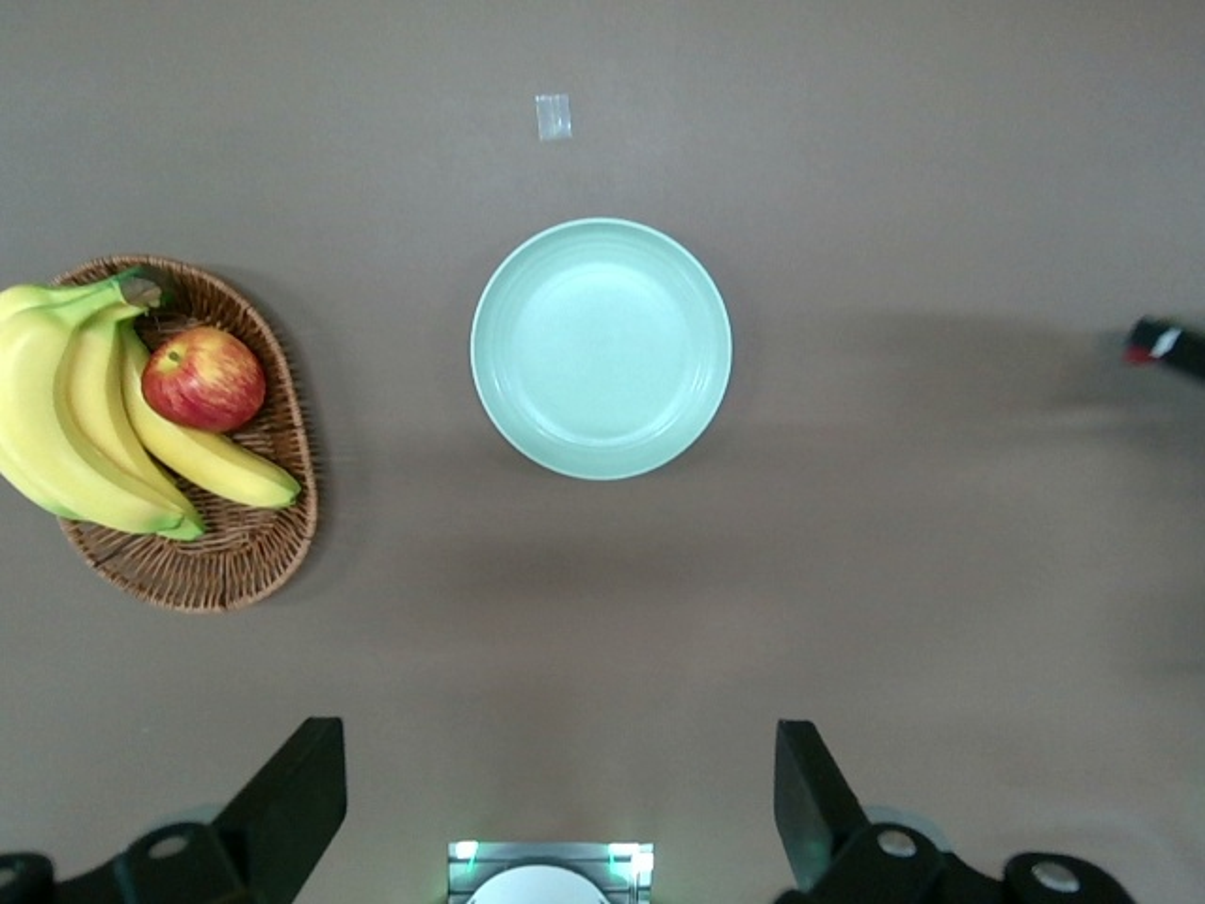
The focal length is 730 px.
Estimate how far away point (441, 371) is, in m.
0.58
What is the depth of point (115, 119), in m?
0.53
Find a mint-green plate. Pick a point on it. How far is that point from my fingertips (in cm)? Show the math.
Where the fingertips would meet: pixel (562, 736), depth ≈ 16.4 cm
Mint-green plate: pixel (599, 347), depth ≈ 57.2 cm
Forward = object depth - fingertip depth = 57.2 - 16.4 = 40.8 cm
Right of the fingertips ≈ 0.4 cm
Down from the fingertips ≈ -15.0 cm
Distance = √(forward² + right² + down²) = √(40.8² + 0.4² + (-15.0)²) = 43.5 cm
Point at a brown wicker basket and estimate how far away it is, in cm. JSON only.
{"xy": [249, 550], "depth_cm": 60.1}
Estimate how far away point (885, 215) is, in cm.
55.8
